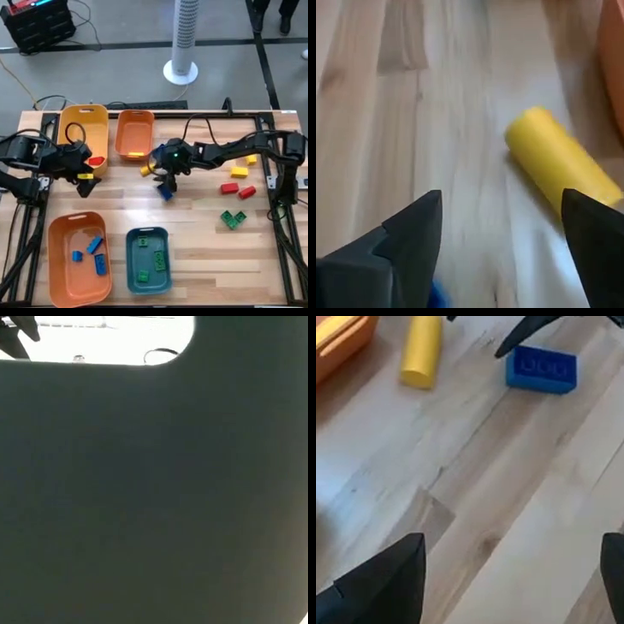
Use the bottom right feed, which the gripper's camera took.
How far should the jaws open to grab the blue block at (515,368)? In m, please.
0.039 meters
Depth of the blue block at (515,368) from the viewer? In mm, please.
370 millimeters
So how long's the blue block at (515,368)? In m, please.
0.071 meters
